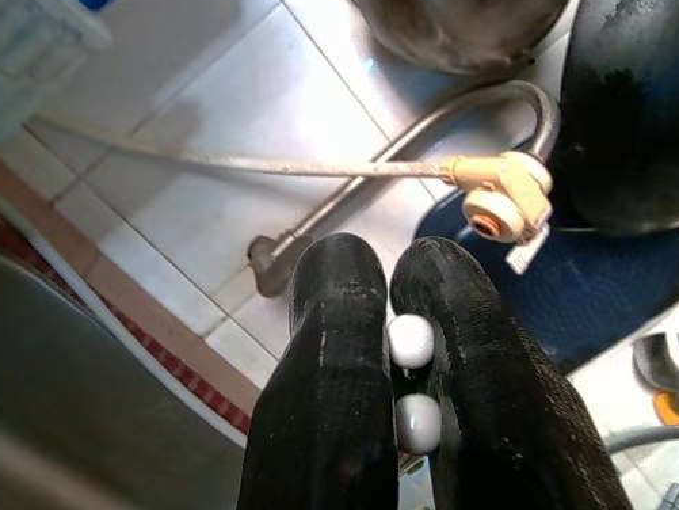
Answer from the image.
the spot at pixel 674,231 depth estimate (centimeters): 55.1
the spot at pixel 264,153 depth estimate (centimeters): 50.1
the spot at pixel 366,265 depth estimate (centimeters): 8.5
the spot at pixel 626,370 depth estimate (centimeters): 69.1
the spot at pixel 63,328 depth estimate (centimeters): 43.7
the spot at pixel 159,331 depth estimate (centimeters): 50.1
